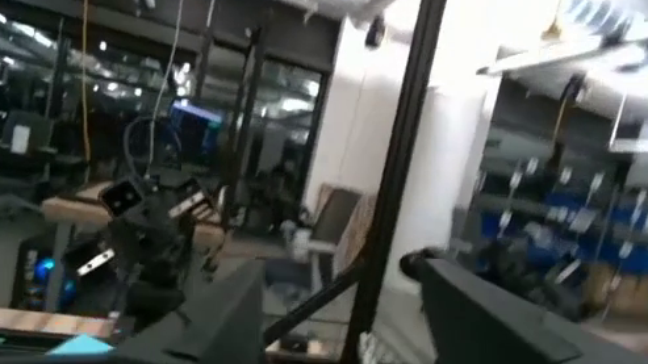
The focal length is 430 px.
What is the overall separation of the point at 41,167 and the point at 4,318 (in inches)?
148.91

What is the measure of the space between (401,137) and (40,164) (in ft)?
13.65

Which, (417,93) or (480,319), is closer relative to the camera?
(480,319)

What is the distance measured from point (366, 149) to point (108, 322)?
366.2 centimetres

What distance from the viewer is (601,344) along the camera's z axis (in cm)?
6.4

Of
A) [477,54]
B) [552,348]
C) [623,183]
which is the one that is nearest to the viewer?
[552,348]

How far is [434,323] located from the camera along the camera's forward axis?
96 millimetres

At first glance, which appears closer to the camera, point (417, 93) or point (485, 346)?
point (485, 346)

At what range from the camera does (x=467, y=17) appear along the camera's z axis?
12.542 ft

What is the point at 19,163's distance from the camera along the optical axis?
3823 mm

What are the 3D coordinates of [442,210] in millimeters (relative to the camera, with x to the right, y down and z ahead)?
(1129, 282, 4107)

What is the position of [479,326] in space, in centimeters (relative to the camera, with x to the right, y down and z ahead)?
(2.9, 2.7, 7.8)

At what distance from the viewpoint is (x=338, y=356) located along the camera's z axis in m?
0.82

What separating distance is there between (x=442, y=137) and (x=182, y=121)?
2.39 meters

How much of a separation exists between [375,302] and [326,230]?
176.7 centimetres

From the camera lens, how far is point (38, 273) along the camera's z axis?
2219 millimetres

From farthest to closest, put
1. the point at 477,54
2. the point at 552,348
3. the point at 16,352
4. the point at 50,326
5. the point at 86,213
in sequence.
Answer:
1. the point at 477,54
2. the point at 86,213
3. the point at 50,326
4. the point at 16,352
5. the point at 552,348

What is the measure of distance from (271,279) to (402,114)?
6.914ft

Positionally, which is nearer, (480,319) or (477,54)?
(480,319)

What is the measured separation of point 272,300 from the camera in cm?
267.5

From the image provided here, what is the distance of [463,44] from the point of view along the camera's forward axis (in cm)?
386.3

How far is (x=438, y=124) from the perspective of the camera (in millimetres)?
4145

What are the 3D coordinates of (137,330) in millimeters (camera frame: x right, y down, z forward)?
(-302, 240, 663)
